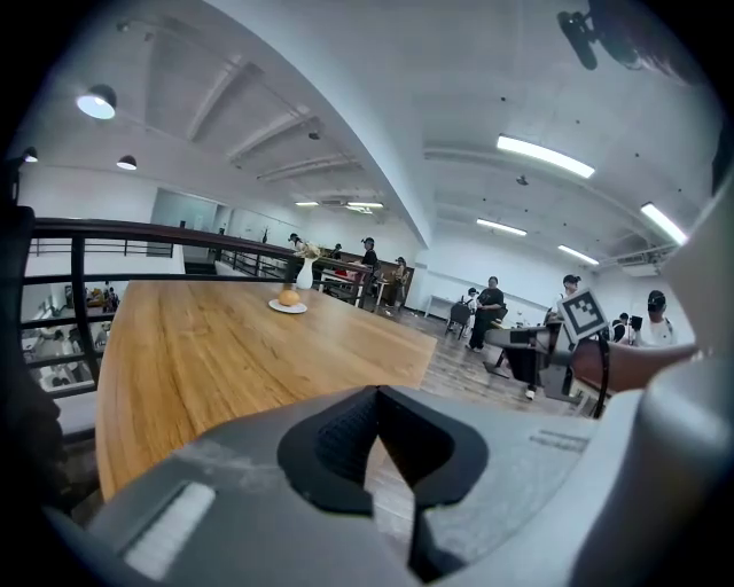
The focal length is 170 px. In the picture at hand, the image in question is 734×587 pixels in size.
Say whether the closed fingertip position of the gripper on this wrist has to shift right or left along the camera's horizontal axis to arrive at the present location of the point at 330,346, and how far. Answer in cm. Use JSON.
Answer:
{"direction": "left", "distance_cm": 12.2}

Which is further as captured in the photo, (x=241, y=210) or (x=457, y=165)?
(x=241, y=210)

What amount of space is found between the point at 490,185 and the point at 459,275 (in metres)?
2.53

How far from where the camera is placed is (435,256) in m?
4.92

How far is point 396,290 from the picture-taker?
199.95 inches

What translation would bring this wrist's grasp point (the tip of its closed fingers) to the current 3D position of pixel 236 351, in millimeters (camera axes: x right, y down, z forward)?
(-300, 65, 204)

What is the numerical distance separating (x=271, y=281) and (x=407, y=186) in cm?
252.5

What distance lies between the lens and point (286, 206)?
17.909 ft

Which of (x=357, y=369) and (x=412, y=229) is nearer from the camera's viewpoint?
(x=357, y=369)

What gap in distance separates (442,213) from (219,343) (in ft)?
18.17

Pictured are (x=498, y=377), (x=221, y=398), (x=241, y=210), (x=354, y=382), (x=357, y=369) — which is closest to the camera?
(x=221, y=398)

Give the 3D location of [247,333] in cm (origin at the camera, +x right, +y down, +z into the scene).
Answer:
(-32.6, 9.5, 39.6)

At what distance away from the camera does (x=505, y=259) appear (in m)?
4.16

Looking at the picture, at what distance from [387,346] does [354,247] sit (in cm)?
550.2

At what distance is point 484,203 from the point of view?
11.621 feet

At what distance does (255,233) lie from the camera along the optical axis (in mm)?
5172

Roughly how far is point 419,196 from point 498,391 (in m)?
3.52

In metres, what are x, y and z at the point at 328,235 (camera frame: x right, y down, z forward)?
(-1.501, -2.160, 5.823)

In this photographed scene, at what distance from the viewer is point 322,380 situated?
32.9 cm

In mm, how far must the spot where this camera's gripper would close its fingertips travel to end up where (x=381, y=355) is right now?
416

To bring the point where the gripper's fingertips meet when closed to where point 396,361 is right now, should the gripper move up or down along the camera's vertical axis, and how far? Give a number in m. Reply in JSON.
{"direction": "down", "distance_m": 0.140}

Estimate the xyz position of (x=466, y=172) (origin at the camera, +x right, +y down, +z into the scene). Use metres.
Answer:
(1.881, -2.476, 2.766)

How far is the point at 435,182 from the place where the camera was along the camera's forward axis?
3.47 m

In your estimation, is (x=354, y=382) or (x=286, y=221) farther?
(x=286, y=221)

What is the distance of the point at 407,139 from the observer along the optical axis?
1.99 metres

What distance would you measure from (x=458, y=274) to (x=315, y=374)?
16.885ft

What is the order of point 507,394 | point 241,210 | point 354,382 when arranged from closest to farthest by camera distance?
1. point 354,382
2. point 507,394
3. point 241,210
